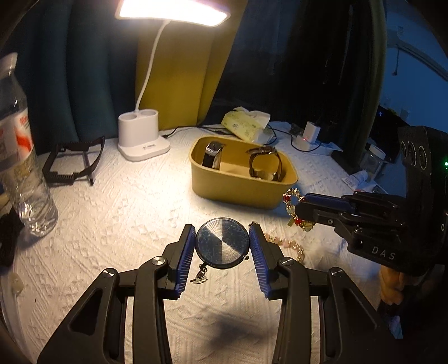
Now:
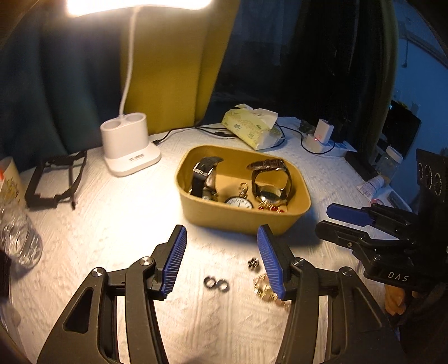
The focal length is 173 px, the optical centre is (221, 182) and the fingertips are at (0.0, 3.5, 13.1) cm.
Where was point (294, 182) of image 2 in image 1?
[284, 164]
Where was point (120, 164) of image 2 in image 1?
[135, 151]
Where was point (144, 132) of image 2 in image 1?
[155, 126]
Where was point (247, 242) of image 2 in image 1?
[246, 211]
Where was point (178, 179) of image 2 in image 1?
[191, 156]
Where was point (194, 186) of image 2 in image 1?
[205, 161]
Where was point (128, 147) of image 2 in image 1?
[141, 137]
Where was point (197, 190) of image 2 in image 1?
[207, 164]
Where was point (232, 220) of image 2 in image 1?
[235, 191]
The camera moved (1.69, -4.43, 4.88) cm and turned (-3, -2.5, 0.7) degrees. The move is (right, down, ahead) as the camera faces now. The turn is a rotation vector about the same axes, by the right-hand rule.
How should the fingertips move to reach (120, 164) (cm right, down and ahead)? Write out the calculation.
In image 1: (135, 151)
Lens distortion: too large to triangulate
Estimated depth ≈ 26.0 cm
Right of the camera ≈ -17.4 cm
Down from the camera ≈ -3.1 cm
From the fingertips = (right, down, depth) - fingertips = (-17.4, -3.1, 26.0) - (0.0, 3.5, 13.1) = (-17.4, -6.6, 12.9) cm
Between the fingers? no
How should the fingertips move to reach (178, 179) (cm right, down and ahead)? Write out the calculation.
In image 1: (191, 156)
Lens distortion: small
Corrected for the turn = (191, 156) rotated by (3, 2.5, -0.7) degrees = (198, 147)
Shift in y = 147 - 179 = -32 px
Pixels from centre = 147 - 182 = -35 px
Depth = (focal length * move down - pixels from centre * move ahead) / shift = (173 * (-4.43) - (-35) * 4.88) / (-32) = (-766.39 - (-170.8)) / (-32) = -595.59 / (-32) = 18.6 cm
Right of the camera ≈ -4.8 cm
Down from the camera ≈ -0.3 cm
From the fingertips = (right, down, depth) - fingertips = (-4.8, -0.3, 18.6) - (0.0, 3.5, 13.1) = (-4.8, -3.8, 5.5) cm
Between the fingers? no
